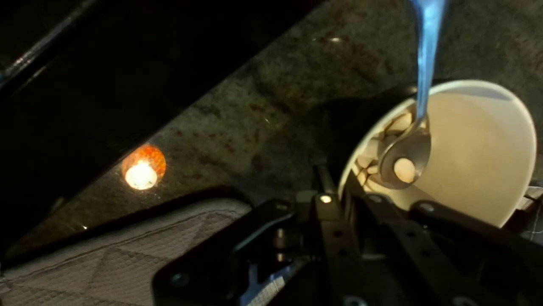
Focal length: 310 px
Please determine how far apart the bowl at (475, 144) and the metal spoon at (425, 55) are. Looks like 0.084 meters.
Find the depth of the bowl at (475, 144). It's roughly 0.181 meters from the lens.
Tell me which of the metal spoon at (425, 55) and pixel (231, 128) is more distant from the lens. Pixel (231, 128) is further.
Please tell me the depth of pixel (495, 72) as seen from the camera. It's about 0.225 meters away.
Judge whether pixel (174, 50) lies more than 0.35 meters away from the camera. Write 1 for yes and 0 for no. 0
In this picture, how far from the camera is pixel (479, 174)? Maybe 0.185 meters.
